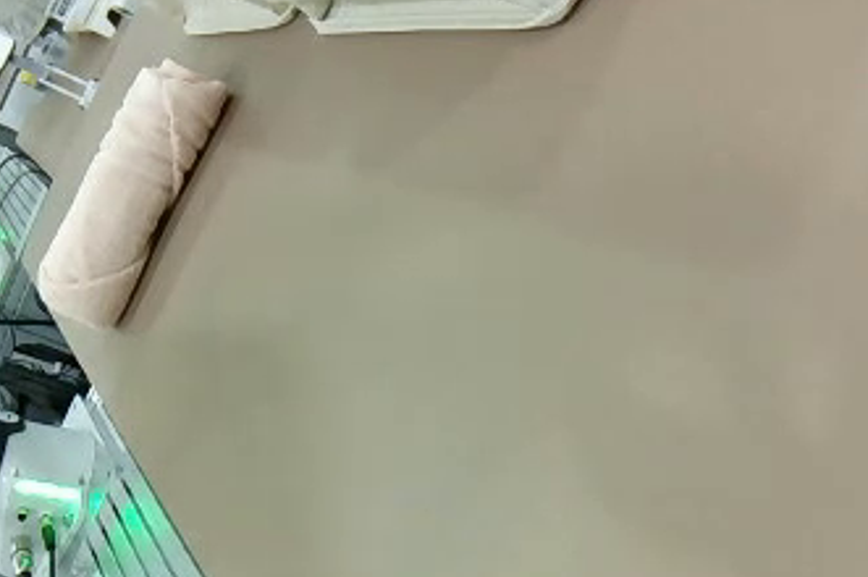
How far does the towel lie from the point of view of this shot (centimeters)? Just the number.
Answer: 71.0
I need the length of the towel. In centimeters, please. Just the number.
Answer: 21.6
